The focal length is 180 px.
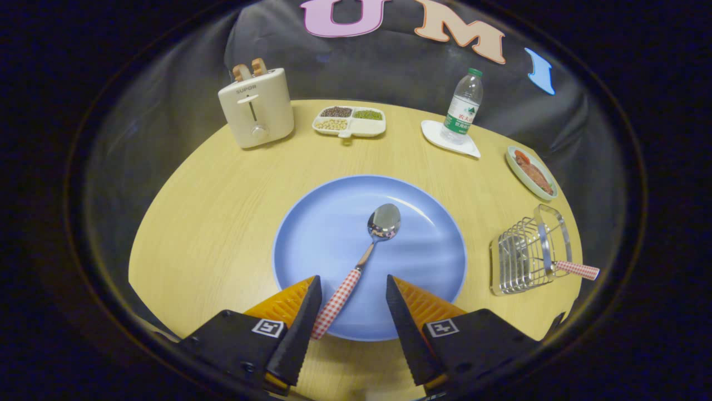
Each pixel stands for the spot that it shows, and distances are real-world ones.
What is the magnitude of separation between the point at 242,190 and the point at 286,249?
155 millimetres

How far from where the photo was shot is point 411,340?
2.64 inches

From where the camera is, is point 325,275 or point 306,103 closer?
point 325,275

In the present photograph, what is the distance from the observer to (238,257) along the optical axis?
191mm

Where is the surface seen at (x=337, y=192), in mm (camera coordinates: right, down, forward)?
(-29, -22, 238)

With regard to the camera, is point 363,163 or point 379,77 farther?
point 379,77

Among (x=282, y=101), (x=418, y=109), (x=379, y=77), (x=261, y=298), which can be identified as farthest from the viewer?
(x=418, y=109)

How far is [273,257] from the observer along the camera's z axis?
165mm

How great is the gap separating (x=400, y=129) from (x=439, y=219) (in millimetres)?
284

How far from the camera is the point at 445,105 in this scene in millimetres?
485

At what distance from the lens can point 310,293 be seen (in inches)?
4.55

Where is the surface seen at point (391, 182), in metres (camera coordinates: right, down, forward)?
(0.044, -0.039, 0.244)

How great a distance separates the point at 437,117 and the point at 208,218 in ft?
2.123

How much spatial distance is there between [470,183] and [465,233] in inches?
4.93

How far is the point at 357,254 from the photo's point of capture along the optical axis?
0.200 m

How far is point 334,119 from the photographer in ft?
1.217

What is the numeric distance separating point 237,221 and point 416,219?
0.820ft

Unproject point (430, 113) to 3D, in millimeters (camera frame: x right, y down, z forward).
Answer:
(229, -348, 481)

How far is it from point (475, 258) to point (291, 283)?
0.236 meters

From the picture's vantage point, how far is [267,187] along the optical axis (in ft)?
0.855

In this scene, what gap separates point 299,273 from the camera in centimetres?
18.0

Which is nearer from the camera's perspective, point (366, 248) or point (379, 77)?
point (366, 248)

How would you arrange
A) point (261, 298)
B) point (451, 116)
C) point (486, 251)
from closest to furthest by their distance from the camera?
point (261, 298) → point (486, 251) → point (451, 116)
